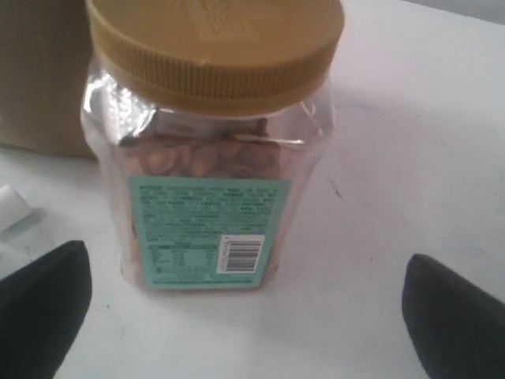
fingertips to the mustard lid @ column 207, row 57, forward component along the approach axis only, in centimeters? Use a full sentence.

Only counting the approach direction, the mustard lid @ column 207, row 57 is forward of the fingertip plane by 1.8 centimeters.

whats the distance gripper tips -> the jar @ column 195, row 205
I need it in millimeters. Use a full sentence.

The jar @ column 195, row 205 sits 45 millimeters from the gripper's fingertips.

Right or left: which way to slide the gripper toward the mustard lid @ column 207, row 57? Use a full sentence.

Relative to the end effector, the mustard lid @ column 207, row 57 falls on the left.

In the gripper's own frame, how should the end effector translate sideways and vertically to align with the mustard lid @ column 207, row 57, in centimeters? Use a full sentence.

In the gripper's own frame, pointing the fingers straight at the mustard lid @ column 207, row 57 calls for a shift of 1.2 centimeters to the left and 6.4 centimeters up.

